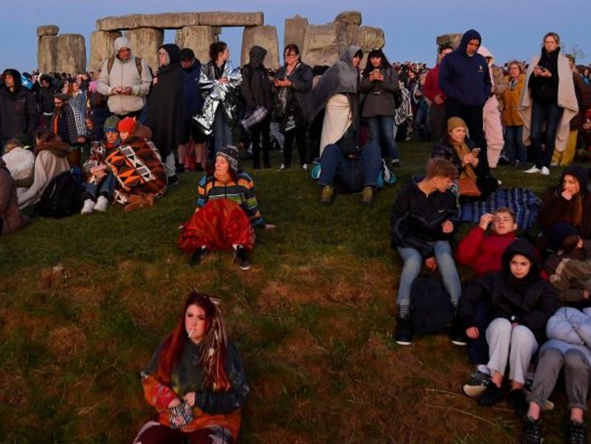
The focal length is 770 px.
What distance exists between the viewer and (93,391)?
627cm

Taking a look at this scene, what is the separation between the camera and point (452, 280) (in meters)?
7.30

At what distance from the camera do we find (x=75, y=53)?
95.5ft

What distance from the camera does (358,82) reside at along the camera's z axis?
37.9 ft

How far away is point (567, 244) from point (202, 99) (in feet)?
21.8

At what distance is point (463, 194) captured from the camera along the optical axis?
31.6 ft

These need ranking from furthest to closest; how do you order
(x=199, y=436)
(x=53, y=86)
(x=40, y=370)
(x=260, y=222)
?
(x=53, y=86), (x=260, y=222), (x=40, y=370), (x=199, y=436)

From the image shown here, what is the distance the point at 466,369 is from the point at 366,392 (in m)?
0.92

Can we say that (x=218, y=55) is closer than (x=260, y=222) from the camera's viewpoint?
No

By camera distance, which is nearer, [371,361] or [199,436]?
[199,436]

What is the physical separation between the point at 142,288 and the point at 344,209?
322 cm

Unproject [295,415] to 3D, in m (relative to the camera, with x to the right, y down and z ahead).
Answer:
(0.00, 1.54, 6.21)

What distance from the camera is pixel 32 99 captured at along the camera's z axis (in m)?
12.9

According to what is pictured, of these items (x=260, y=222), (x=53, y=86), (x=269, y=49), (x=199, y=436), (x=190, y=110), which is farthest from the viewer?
(x=269, y=49)

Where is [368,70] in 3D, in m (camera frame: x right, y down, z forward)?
(1.09, -2.28, 11.62)

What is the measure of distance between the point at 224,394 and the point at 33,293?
9.02 ft

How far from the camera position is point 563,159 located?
43.1 ft

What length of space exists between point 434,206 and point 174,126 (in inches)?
193

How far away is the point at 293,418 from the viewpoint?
618cm

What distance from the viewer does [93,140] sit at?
528 inches

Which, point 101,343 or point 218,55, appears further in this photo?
point 218,55

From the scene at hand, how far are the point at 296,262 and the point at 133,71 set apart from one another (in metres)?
5.35

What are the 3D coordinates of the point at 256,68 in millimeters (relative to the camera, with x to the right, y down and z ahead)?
(-625, -2474, 12283)
